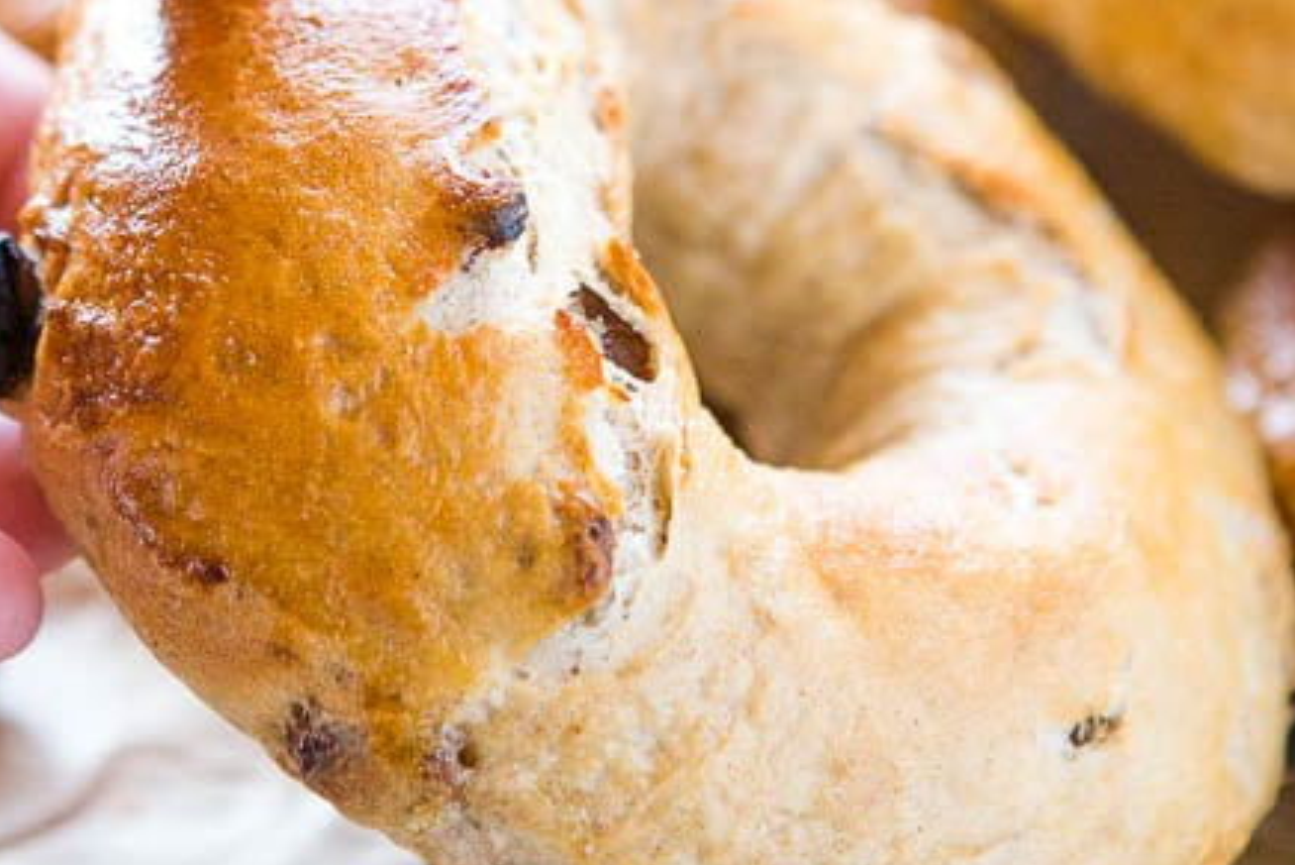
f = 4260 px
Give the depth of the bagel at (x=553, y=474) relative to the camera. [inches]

Maybe 10.6 in.

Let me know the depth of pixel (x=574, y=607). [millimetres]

Maybe 269 mm.

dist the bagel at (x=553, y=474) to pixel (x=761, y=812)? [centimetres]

Just about 2.7 cm.

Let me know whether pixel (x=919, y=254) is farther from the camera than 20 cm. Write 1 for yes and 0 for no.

1

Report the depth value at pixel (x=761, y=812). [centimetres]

27.7 cm or so.

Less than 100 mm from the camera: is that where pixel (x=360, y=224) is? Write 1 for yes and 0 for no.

0

